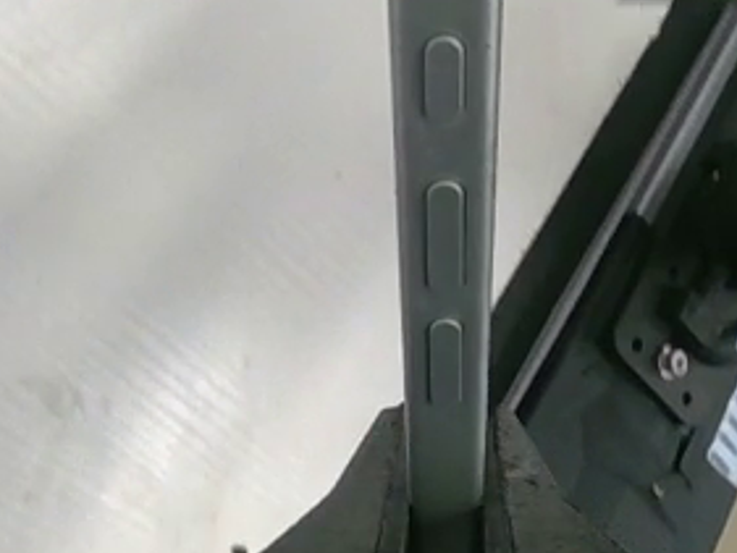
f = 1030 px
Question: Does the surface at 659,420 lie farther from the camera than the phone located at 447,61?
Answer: Yes.

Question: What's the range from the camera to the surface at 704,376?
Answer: About 0.454 metres.

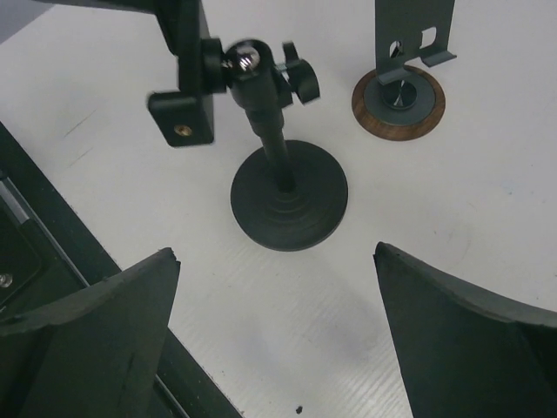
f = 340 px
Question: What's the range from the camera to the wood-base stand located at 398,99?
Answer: About 0.338 metres.

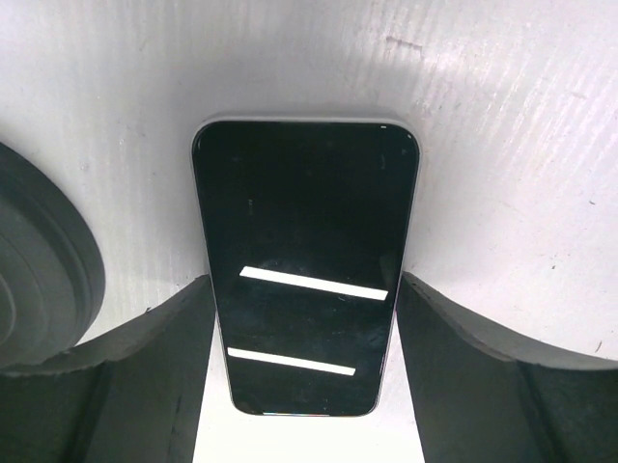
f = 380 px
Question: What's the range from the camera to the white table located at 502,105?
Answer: About 0.116 metres.

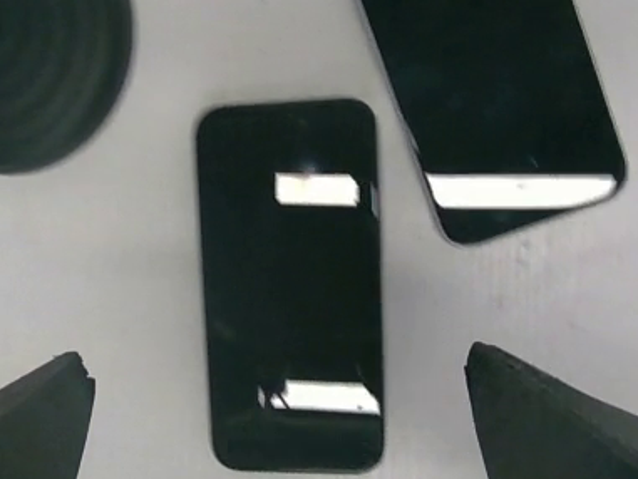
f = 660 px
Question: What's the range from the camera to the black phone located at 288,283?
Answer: About 0.255 metres.

